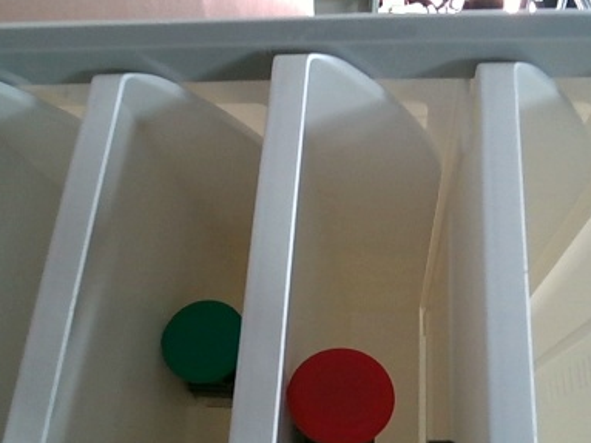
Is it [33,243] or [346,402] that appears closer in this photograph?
[346,402]

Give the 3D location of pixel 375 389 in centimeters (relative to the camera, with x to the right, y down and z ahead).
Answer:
(2.9, 6.1, 21.5)

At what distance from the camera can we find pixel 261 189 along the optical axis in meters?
0.183

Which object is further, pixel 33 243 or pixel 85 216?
pixel 33 243

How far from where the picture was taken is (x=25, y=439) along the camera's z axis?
0.558ft

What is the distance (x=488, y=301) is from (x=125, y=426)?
14.0 centimetres

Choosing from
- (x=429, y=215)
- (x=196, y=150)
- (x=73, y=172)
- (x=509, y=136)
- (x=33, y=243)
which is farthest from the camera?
(x=429, y=215)

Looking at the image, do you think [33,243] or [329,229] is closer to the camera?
[33,243]

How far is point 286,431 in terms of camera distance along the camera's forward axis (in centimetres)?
18.0

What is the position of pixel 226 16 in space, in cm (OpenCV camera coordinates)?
(-7.5, -22.4, 66.2)

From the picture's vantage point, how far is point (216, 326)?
267 mm

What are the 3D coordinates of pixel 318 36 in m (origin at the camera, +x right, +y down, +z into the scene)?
(0.008, -0.062, 0.203)

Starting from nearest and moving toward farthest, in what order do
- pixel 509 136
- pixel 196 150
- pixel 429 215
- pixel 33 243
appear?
pixel 509 136
pixel 196 150
pixel 33 243
pixel 429 215

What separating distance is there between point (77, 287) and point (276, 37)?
0.344 feet

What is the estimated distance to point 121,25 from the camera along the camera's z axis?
0.713 ft

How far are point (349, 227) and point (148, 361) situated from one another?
0.123 m

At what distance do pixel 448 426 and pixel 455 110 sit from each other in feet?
0.384

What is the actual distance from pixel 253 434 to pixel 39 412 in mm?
65

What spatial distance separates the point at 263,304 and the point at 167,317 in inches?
4.12

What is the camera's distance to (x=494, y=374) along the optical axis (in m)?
0.155

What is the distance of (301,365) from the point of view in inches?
8.67

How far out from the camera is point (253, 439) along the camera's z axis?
156mm

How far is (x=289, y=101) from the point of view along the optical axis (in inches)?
7.61
